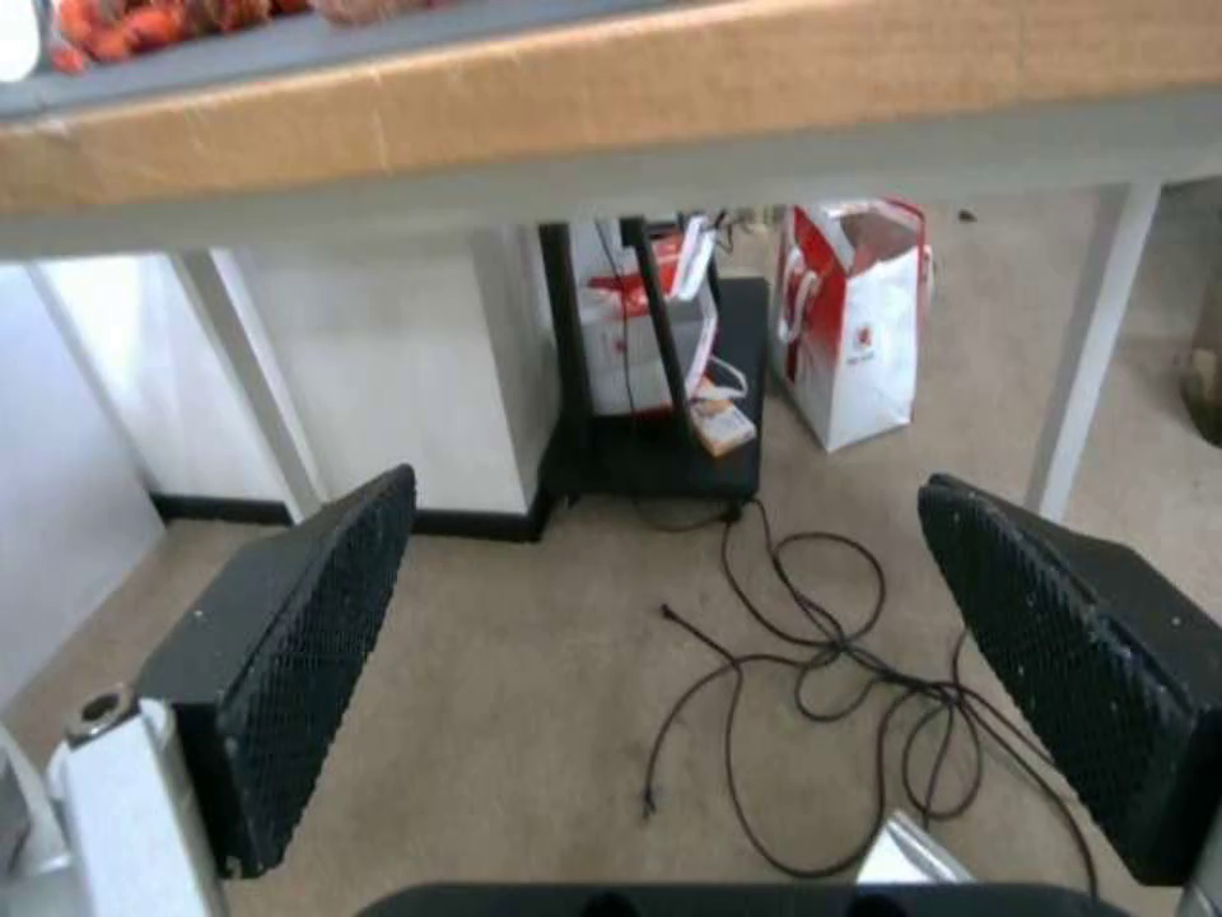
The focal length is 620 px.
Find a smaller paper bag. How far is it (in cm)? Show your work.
Position in the image: (859, 317)
Edge pixels: (772, 319), (921, 329)
Size in pixels = sqrt((921 - 772)^2 + (329 - 319)^2) = 149 px
Real size: about 28.7 cm
Depth = focal length * real size / size in pixels = 620 * 28.7 / 149 = 119.4 cm
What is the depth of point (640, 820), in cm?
79.9
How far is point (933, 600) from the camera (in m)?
0.970
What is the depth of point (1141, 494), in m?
1.054
